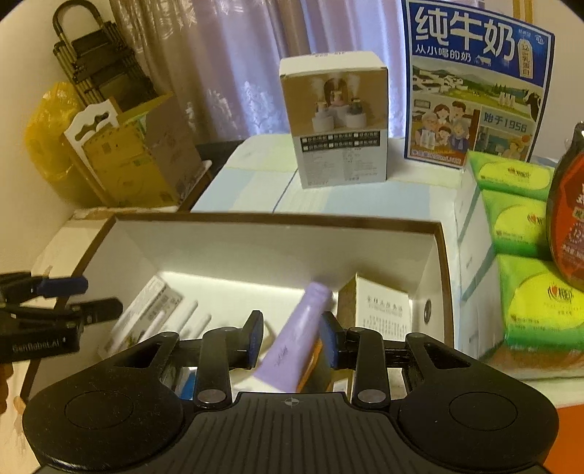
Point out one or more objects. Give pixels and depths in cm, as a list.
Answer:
- purple tube (296,343): 24.7 cm
- white-faced carton (383,306): 22.2 cm
- box (277,219): 22.0 cm

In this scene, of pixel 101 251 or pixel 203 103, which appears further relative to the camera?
pixel 203 103

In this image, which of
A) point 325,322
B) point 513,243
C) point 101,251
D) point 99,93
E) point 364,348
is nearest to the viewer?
point 364,348

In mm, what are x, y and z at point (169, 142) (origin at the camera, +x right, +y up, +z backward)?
(-472, 426, -921)

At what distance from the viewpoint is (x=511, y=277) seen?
0.161 metres

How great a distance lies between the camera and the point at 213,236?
25.7 cm

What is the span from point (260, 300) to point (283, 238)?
10.1cm

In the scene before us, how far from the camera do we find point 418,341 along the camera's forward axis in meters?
0.082

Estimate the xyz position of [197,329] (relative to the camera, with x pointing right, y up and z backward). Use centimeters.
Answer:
(-10.9, -8.9, -29.5)

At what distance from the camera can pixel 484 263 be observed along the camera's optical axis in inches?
7.93

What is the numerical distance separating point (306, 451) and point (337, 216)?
0.181 metres

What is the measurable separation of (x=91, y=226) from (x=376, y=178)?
3.992 feet

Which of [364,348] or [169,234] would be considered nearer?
[364,348]

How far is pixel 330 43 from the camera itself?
955 mm

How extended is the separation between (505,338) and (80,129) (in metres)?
1.460

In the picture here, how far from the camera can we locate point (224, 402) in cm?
5.6

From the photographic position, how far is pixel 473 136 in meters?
0.326

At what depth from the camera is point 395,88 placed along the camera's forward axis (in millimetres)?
1004
